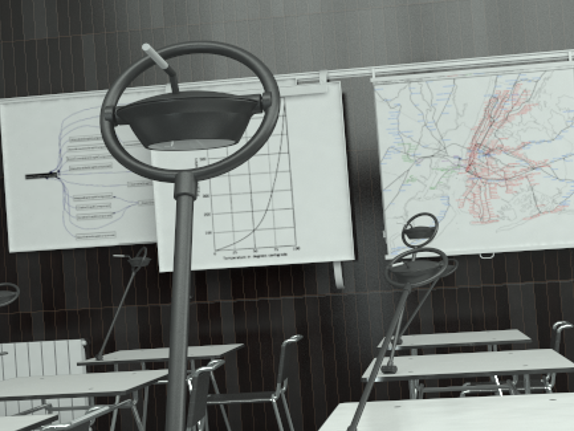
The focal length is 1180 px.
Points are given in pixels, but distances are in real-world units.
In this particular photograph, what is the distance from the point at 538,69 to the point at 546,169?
590mm

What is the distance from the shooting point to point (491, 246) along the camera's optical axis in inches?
279

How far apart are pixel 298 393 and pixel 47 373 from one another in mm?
1595

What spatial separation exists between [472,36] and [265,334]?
87.8 inches

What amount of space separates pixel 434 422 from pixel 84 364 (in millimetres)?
3278

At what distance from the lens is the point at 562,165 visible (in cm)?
701

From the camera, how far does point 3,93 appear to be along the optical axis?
7590mm

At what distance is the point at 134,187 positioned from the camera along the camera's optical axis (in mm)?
7397

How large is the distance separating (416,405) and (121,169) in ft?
15.5

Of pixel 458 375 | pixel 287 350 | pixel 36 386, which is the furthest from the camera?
pixel 287 350

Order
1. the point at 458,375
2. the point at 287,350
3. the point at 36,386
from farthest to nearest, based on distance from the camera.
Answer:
the point at 287,350
the point at 36,386
the point at 458,375

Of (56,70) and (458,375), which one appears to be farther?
(56,70)

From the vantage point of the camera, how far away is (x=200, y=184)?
7158mm

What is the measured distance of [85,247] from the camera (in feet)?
24.3

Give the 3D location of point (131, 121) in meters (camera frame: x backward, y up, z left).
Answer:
(-0.95, 0.08, 0.13)

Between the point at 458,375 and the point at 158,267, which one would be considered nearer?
the point at 458,375

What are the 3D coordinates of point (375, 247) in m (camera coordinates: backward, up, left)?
(-7.23, -0.20, -0.54)

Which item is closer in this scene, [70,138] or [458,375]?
[458,375]

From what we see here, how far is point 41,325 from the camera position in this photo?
7465 mm

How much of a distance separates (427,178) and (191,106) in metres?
6.26

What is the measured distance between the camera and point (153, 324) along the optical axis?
290 inches

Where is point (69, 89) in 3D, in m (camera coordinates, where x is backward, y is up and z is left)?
(-7.54, 0.81, 1.40)

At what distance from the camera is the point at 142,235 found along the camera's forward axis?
7.37 meters
